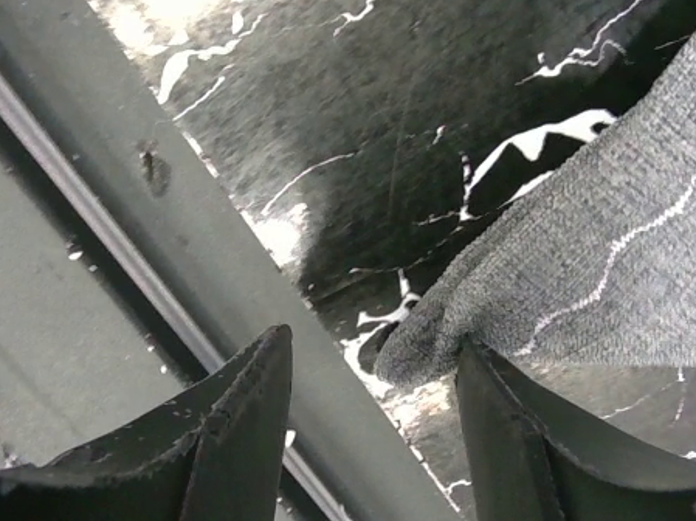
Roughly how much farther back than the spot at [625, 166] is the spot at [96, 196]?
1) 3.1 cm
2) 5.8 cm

1

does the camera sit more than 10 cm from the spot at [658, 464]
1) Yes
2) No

2

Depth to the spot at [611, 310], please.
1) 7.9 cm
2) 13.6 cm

2

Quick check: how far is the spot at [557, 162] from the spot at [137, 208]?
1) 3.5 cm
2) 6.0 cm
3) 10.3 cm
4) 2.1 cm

3

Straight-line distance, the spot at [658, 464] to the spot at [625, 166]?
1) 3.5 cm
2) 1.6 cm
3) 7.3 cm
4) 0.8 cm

3

